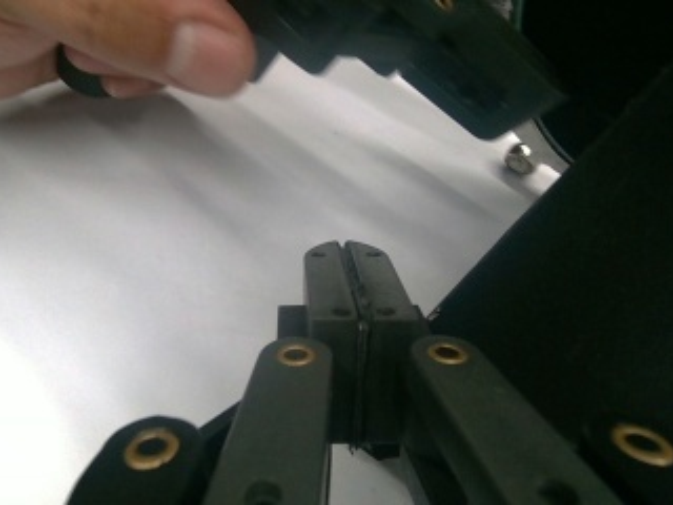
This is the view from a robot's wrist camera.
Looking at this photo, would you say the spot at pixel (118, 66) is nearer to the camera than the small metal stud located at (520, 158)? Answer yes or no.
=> yes
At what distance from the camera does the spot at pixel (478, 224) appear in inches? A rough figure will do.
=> 6 in
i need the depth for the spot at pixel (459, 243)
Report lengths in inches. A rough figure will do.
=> 6 in
